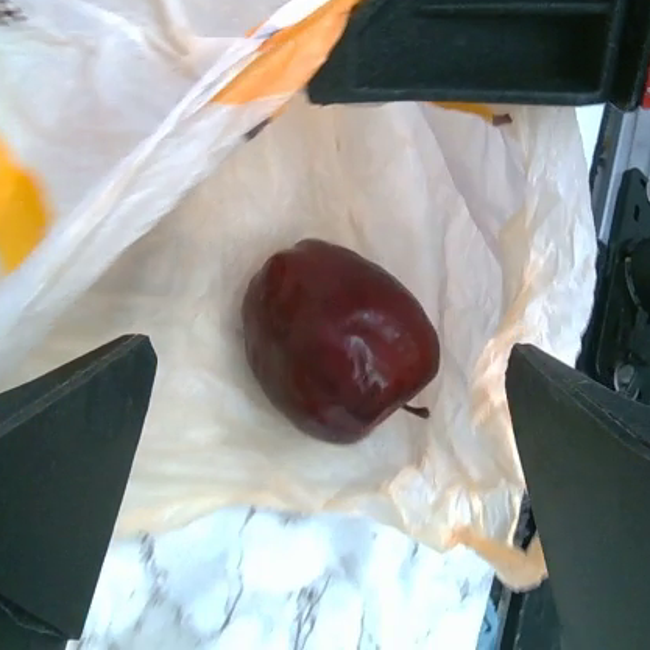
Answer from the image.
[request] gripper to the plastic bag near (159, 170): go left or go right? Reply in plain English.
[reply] Going by the photo, left.
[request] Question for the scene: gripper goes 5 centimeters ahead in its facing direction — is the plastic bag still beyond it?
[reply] no
